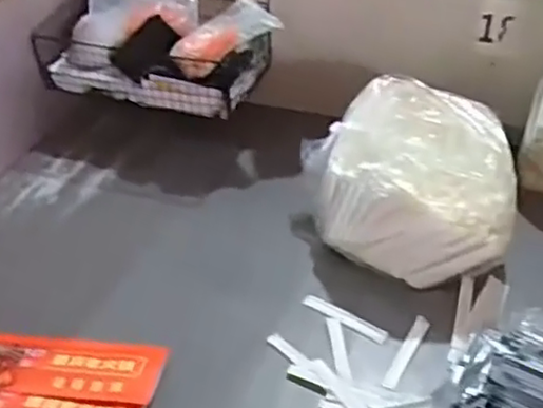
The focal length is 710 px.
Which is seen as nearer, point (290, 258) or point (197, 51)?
point (290, 258)

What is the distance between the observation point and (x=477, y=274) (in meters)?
0.71

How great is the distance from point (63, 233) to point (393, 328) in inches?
15.45

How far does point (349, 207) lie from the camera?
703mm

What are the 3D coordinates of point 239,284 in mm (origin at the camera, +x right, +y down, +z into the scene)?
(-32, 80, 705)

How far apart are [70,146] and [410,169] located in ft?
1.67

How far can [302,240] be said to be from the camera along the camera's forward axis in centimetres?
77.4

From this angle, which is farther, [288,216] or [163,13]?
[163,13]

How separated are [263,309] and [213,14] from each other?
0.42 m

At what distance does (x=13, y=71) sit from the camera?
85.4 cm

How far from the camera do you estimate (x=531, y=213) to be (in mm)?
819

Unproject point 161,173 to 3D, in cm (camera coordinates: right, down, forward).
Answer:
(-13.6, -3.8, 87.6)

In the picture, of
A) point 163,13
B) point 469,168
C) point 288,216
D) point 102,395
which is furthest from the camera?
point 163,13

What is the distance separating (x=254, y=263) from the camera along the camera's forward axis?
73.3 cm

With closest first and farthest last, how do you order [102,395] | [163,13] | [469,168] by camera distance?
[102,395] → [469,168] → [163,13]

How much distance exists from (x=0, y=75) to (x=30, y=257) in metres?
0.22

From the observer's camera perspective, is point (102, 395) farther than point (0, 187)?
No

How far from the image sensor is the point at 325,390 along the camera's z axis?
0.61m

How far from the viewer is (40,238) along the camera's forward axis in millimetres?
805

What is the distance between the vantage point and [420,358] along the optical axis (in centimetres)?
64.1

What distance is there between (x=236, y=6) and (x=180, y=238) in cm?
32.3

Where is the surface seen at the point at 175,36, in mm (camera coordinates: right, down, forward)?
(-118, -206, 874)

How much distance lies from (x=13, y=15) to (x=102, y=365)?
0.45 metres
